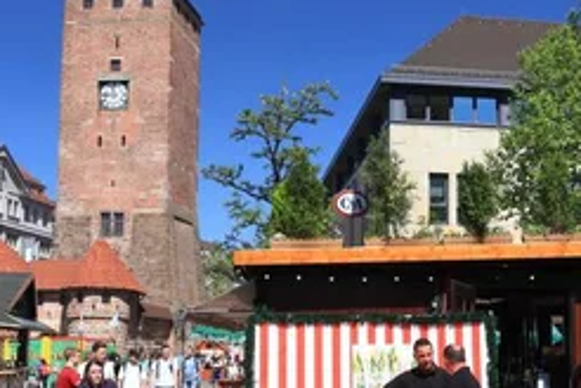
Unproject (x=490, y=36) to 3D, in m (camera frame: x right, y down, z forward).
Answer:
(9.72, -7.65, 47.30)

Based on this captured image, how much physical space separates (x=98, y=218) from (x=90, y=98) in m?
7.38

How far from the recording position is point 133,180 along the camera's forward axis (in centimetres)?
6037

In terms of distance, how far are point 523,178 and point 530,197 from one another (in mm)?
635

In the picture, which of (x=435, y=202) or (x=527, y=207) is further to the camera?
(x=435, y=202)

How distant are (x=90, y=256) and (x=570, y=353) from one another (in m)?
48.4

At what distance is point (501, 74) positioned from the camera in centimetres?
4331

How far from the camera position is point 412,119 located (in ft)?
144

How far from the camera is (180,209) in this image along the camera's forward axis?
62262mm

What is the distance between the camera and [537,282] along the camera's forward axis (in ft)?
34.7

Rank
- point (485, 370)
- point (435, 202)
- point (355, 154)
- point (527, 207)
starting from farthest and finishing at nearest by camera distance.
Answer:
point (355, 154), point (435, 202), point (527, 207), point (485, 370)

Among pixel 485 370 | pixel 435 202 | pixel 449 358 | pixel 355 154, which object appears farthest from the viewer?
pixel 355 154

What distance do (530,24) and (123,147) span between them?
83.4ft

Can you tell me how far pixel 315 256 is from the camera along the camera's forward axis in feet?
34.0

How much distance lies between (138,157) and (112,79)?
5141mm

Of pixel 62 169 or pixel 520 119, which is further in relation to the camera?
pixel 62 169

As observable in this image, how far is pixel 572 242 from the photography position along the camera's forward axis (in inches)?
391

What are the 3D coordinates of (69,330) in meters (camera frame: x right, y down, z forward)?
(-12.11, 7.57, 56.00)

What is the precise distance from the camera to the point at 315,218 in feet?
93.4

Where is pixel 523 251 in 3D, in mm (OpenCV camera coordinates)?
(2392, 592, 9878)

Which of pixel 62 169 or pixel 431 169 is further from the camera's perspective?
pixel 62 169

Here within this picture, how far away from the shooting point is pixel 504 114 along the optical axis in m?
43.7

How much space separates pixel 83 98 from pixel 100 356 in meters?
52.8
